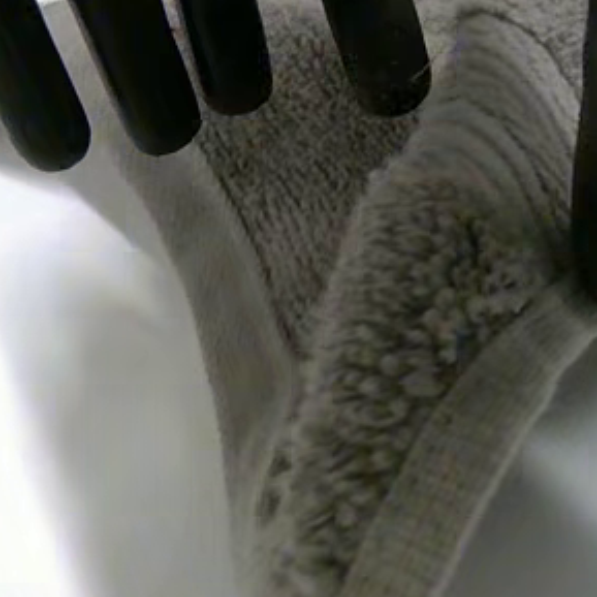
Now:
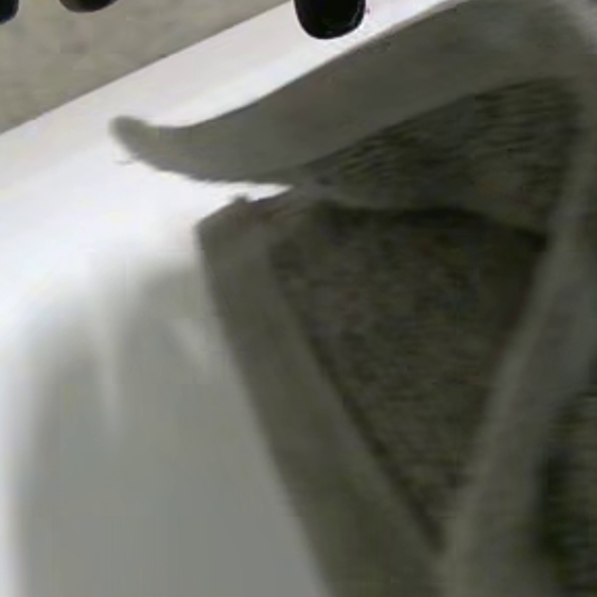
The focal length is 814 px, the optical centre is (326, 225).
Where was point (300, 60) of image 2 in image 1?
out of view
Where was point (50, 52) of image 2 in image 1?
out of view
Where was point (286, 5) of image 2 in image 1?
out of view
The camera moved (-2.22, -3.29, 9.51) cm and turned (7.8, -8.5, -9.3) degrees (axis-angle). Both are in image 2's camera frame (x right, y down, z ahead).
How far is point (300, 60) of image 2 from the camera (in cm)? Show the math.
In image 1: out of view, so can't triangulate
Depth by eye ≈ 47.6 cm
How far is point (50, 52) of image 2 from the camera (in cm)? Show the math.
In image 1: out of view, so can't triangulate
Depth by eye ≈ 54.7 cm
